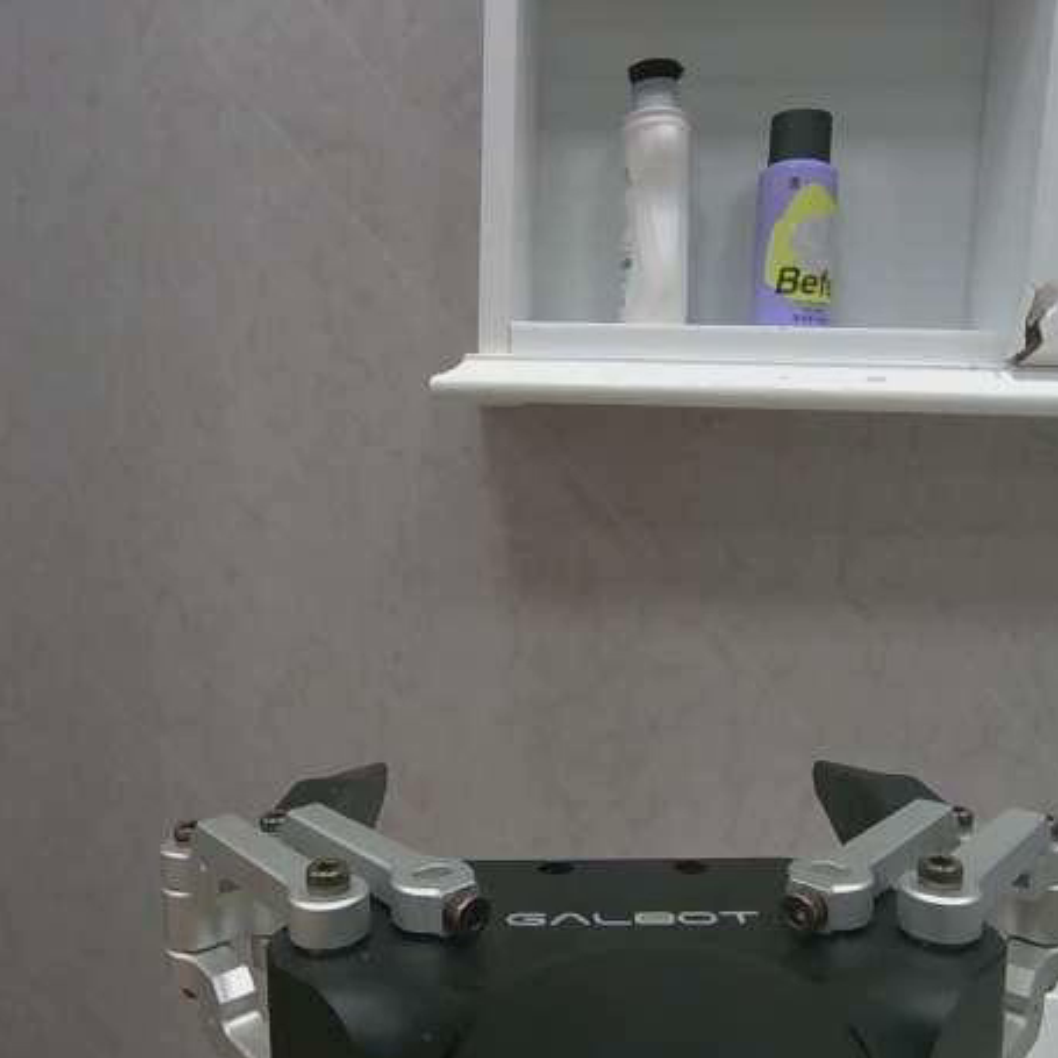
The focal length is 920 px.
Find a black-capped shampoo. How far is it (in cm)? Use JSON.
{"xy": [805, 222], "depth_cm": 49.7}
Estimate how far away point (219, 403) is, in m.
0.62
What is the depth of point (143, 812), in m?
0.67
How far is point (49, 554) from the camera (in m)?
0.65
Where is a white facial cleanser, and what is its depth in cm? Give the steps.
Location: (656, 191)
Edges: (625, 191), (688, 192)
Apparent span = √((688 - 625)² + (192 - 191)²) = 63 px
Real span ≈ 3.5 cm
Distance = focal length · real span / apparent span = 920 · 3.5 / 63 = 51.1 cm
